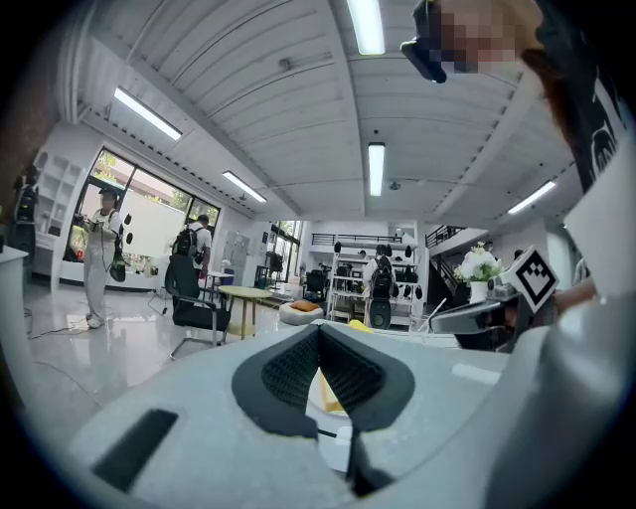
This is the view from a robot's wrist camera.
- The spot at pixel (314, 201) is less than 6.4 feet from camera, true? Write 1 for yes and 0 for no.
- 0
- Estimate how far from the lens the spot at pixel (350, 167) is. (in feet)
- Around 8.0 feet
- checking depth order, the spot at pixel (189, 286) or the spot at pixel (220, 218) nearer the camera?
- The spot at pixel (189, 286)
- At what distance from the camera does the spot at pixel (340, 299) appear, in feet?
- Around 10.7 feet
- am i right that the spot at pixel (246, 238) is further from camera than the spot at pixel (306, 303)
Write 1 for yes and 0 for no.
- 1
